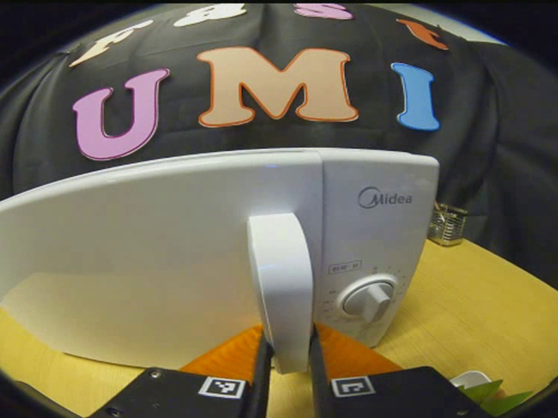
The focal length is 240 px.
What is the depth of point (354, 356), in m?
0.10
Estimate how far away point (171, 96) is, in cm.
40.7
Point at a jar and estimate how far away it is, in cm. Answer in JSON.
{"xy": [447, 222], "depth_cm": 44.7}
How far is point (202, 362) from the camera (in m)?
0.10
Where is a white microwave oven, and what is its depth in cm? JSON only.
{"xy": [167, 264], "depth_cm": 11.6}
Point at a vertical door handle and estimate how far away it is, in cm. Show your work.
Location: (278, 286)
Endpoints: (257, 296), (313, 288)
Size in pixels = sqrt((313 - 257)**2 + (296 - 288)**2) = 57 px
True size ~ 2.3 cm
Depth = focal length * true size / size in pixels = 240 * 2.3 / 57 = 9.7 cm
